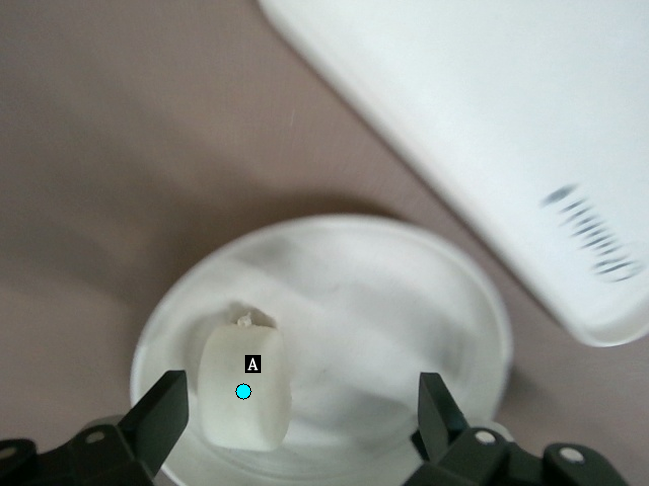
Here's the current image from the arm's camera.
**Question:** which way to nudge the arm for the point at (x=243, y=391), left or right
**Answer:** Left.

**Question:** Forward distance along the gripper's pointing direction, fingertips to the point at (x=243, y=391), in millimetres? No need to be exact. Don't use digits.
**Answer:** Ten millimetres.

